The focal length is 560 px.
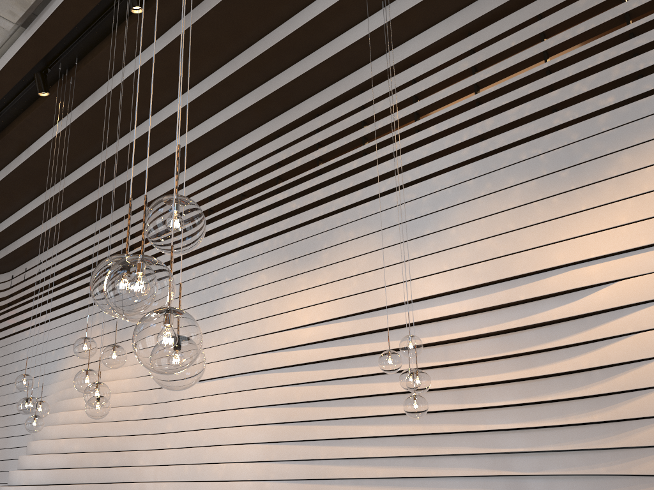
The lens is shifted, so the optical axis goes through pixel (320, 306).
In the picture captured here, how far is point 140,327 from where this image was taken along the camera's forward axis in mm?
1336

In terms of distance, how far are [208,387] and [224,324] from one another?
0.72 m

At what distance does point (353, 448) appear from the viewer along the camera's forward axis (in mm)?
5189

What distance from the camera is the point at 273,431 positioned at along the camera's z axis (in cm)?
559

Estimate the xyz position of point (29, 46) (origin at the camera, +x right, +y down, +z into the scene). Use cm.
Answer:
(-309, -276, 599)

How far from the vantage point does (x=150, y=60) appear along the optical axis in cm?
599

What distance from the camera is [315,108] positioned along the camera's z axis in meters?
6.00

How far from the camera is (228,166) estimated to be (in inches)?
273

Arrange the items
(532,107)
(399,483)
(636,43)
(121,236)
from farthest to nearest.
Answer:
(121,236) → (399,483) → (532,107) → (636,43)

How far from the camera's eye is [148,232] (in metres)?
1.52

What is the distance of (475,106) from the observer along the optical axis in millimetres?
4866

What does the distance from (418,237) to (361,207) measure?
734mm

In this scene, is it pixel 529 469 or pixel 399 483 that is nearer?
pixel 529 469

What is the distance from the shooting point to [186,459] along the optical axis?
20.4 ft

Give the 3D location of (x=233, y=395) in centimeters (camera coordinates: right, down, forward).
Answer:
(-92, 95, 594)

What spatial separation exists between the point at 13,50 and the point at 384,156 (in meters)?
4.27

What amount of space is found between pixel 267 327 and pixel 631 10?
4051 millimetres

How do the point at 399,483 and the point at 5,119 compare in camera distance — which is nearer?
the point at 399,483

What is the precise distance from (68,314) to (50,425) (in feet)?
6.71

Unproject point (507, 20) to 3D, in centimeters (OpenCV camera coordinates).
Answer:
(158, -242, 475)

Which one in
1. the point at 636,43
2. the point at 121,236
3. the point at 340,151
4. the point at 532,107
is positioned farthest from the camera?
the point at 121,236

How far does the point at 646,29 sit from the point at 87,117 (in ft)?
19.5

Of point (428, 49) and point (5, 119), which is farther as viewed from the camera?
point (5, 119)
